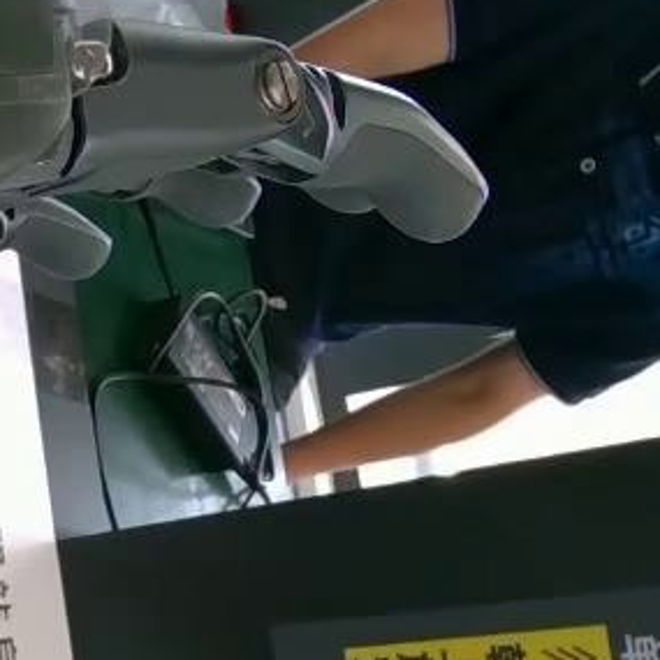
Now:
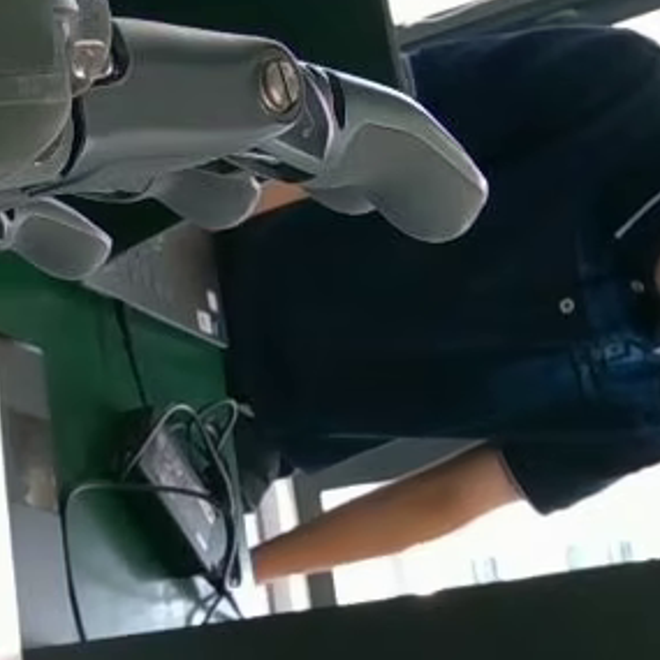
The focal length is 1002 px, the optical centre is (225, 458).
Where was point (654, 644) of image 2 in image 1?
out of view
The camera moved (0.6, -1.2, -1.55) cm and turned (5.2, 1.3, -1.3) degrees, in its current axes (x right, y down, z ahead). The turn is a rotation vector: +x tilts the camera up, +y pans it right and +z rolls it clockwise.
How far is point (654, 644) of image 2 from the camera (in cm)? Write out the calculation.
Match in image 1: out of view, so can't triangulate
Depth by eye ≈ 34.4 cm
